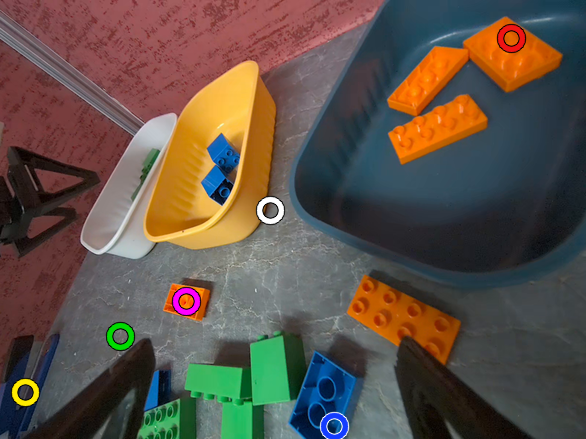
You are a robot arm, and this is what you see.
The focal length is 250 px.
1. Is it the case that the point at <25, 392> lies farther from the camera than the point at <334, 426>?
yes
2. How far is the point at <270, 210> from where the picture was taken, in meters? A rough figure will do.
0.29
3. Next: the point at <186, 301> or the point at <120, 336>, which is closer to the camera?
point at <186, 301>
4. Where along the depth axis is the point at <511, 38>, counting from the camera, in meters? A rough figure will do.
0.21
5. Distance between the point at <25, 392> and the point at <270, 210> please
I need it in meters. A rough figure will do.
0.52
